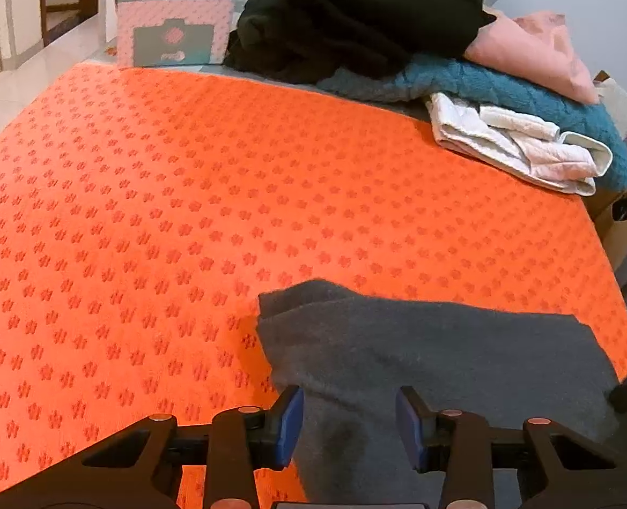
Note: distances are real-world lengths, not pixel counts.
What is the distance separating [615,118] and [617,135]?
0.67 meters

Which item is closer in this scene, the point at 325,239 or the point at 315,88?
the point at 325,239

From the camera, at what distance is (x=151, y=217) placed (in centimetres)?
32.7

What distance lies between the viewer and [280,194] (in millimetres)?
373

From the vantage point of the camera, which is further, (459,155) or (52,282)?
(459,155)

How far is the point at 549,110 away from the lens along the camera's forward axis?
45.4 cm

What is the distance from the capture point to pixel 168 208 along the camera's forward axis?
335mm

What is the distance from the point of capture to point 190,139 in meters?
0.40

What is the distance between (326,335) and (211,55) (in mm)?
468

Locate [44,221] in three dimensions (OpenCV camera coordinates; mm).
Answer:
(-242, -34, 298)

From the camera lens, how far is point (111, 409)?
0.721 feet

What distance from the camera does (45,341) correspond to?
234 mm

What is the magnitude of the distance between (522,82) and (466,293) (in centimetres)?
32.5

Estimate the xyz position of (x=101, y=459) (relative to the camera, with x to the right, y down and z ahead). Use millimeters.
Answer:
(-49, 45, 72)

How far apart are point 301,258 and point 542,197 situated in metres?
0.38

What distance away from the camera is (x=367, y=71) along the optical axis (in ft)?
1.59

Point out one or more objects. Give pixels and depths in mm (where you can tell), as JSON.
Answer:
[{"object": "folded dark grey garment", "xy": [427, 353]}, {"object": "orange patterned cloth", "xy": [196, 203], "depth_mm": 346}]
